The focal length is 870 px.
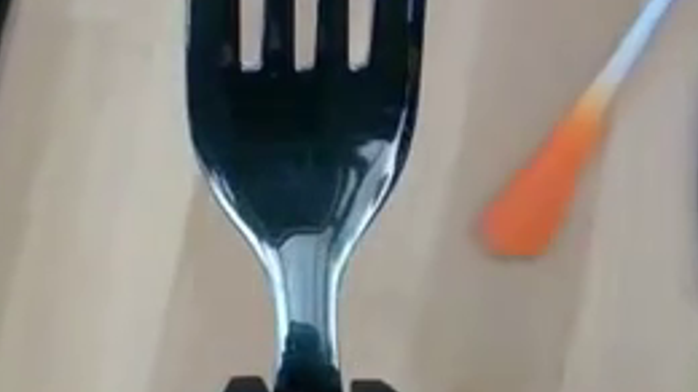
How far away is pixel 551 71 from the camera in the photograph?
1.037 ft

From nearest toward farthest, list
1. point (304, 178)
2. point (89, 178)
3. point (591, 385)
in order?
point (304, 178), point (591, 385), point (89, 178)

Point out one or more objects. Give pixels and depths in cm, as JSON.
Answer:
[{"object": "fork", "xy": [296, 103], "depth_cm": 9.7}]

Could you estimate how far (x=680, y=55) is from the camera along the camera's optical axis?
1.018 ft

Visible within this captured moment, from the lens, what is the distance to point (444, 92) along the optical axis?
1.050 feet

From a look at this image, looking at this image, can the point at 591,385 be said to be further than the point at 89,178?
No

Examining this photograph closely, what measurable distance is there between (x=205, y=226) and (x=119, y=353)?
58 millimetres

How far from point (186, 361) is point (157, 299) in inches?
1.03

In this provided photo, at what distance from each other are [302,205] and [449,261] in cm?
21.7

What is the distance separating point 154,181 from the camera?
32.8 centimetres

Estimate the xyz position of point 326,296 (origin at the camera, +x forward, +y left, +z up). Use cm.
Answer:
(9.5, 0.3, -1.1)

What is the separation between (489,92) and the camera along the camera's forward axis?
0.318m

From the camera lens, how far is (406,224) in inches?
12.28

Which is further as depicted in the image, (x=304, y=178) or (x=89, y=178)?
(x=89, y=178)

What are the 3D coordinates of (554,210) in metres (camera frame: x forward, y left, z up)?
(0.306, -0.067, -0.006)

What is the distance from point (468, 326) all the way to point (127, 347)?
0.409ft

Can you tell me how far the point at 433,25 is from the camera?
32.5 centimetres

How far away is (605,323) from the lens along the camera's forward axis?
29.6 centimetres
